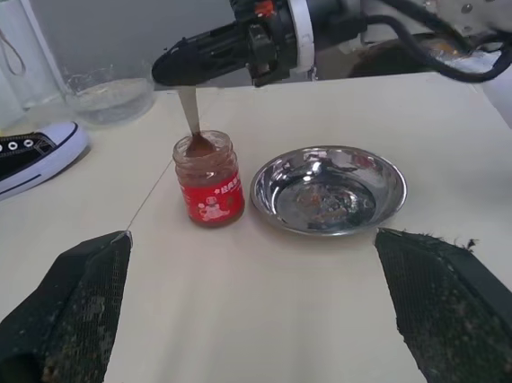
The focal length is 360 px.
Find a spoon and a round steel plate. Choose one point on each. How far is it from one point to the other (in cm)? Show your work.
Spoon: at (191, 117), depth ~ 30.2 cm
Round steel plate: at (332, 187), depth ~ 35.5 cm
Gap across the image ~ 14.7 cm
Depth gap = 35.5 - 30.2 = 5.3 cm
Distance = sqrt(gap across the image**2 + depth gap**2) = sqrt(14.7**2 + 5.3**2) = 15.6 cm
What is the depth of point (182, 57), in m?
0.25
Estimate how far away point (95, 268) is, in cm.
7.6
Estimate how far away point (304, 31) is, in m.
0.22
